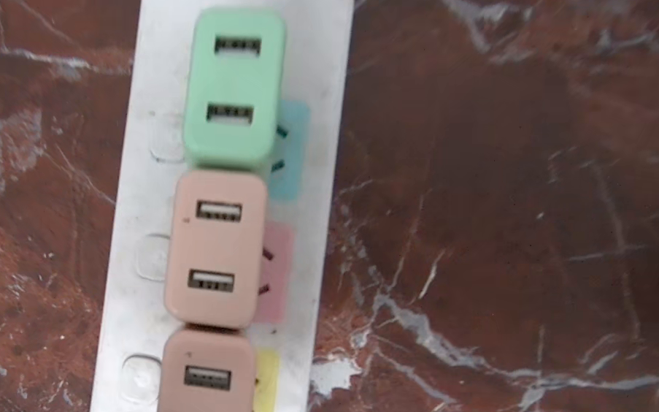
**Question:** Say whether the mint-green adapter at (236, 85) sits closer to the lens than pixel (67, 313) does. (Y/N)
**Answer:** Y

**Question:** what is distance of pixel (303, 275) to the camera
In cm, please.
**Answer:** 18.1 centimetres

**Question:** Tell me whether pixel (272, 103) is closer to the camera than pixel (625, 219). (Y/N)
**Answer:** Y

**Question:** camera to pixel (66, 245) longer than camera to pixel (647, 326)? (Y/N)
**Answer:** N

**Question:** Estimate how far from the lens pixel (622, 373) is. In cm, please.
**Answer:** 22.7 centimetres

